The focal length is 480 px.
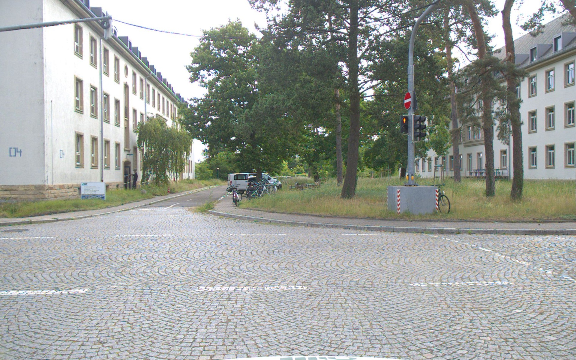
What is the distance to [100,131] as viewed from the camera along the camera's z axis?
1427 inches

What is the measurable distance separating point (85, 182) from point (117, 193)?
6.99 feet

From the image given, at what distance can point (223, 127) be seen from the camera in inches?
1410

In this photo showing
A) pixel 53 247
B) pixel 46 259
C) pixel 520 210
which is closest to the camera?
pixel 46 259

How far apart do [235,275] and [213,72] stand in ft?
102

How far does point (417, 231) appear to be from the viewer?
47.0 feet

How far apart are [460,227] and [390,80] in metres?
9.54

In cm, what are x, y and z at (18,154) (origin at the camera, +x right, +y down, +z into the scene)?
(-1507, -120, 2665)

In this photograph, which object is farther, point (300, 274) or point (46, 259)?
point (46, 259)

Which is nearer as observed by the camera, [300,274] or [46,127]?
[300,274]

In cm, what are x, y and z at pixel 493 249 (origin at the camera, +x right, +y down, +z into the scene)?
(407, 140, 981)

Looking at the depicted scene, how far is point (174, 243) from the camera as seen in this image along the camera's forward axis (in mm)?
11203

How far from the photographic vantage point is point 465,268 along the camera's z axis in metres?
7.91

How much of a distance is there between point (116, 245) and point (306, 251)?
434 centimetres

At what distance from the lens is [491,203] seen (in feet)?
61.9

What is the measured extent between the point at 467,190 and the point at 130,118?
30623 millimetres

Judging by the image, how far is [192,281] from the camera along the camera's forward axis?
23.6 feet

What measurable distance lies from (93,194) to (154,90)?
101 ft

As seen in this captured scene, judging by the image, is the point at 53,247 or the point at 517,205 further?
the point at 517,205

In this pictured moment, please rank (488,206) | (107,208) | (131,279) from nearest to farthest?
(131,279) < (488,206) < (107,208)

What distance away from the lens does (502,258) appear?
8.81 meters

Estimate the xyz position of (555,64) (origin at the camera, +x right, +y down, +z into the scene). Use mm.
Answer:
(24888, -10121, 45859)

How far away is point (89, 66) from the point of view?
34010 mm
